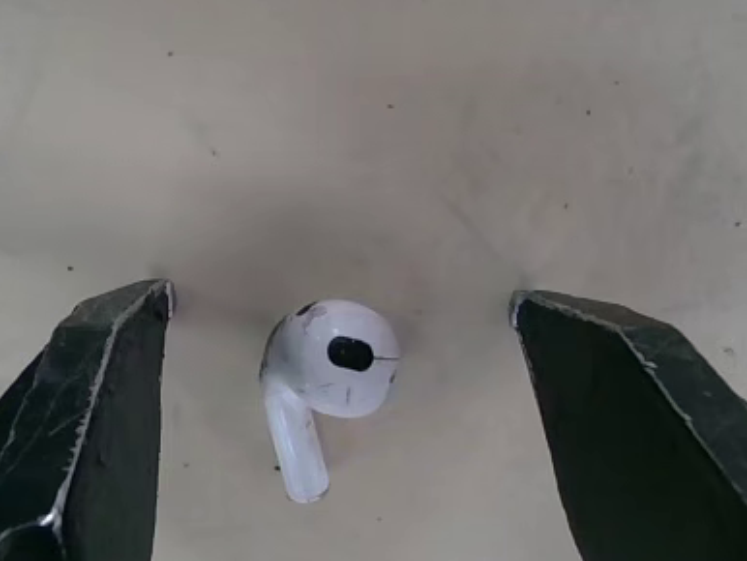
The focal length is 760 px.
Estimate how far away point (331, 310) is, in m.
0.103
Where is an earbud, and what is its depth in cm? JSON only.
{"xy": [329, 354], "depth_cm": 10.2}
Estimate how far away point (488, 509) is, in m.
0.111
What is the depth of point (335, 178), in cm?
10.0
